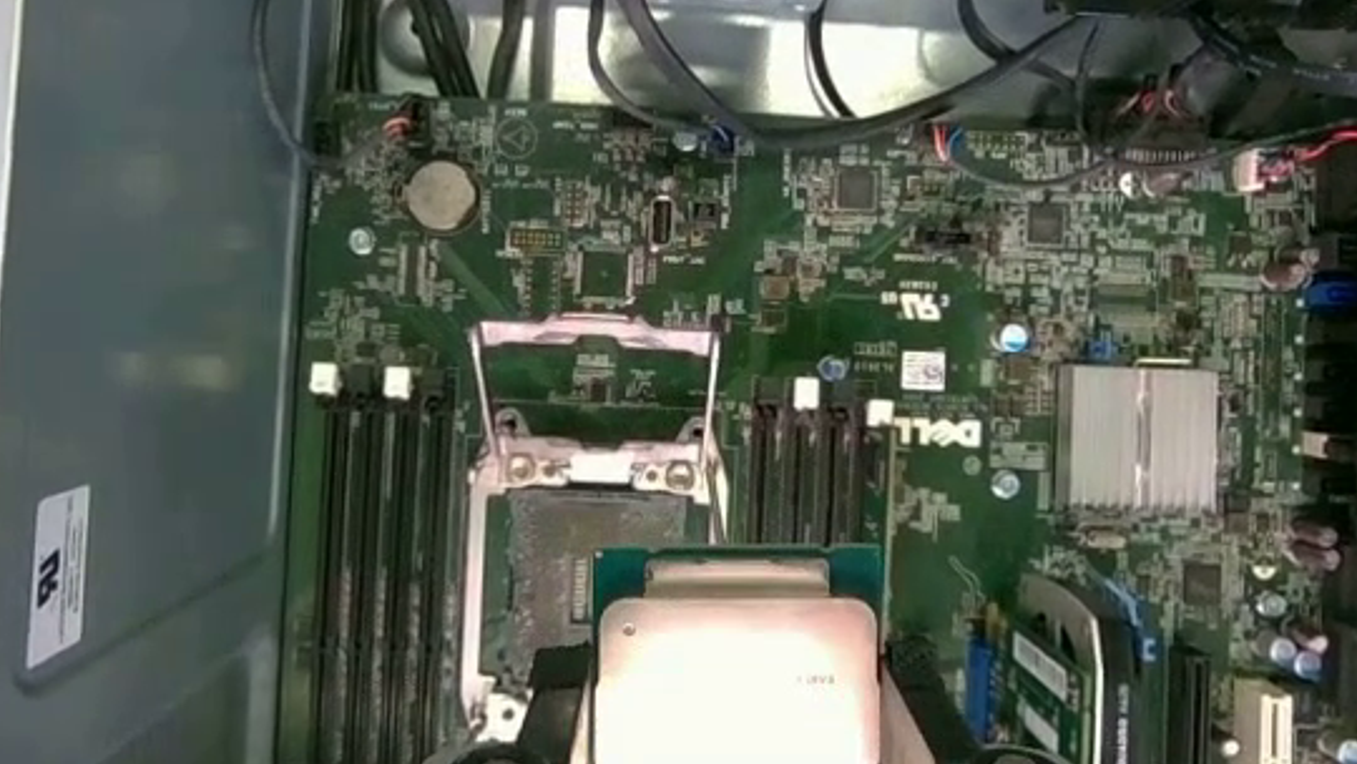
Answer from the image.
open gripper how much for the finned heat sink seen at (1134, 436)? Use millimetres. 46 mm.
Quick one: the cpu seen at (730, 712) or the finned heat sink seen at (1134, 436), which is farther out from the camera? The finned heat sink.
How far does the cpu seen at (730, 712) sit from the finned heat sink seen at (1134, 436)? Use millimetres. 188 mm.
